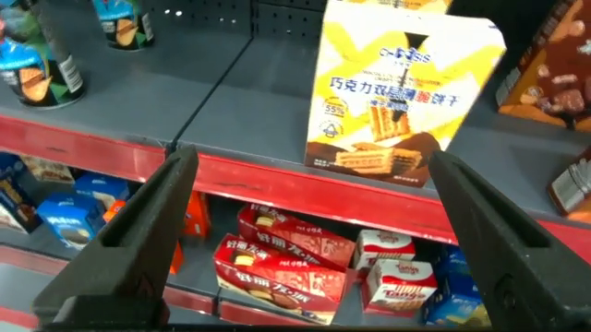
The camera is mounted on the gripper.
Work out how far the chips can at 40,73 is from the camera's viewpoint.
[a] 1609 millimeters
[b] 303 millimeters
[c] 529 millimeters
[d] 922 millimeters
[b] 303 millimeters
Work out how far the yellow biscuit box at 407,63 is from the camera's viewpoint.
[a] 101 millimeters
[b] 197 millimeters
[b] 197 millimeters
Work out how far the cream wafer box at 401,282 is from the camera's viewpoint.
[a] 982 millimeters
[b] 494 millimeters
[b] 494 millimeters
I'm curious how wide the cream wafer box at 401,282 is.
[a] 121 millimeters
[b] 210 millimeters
[a] 121 millimeters
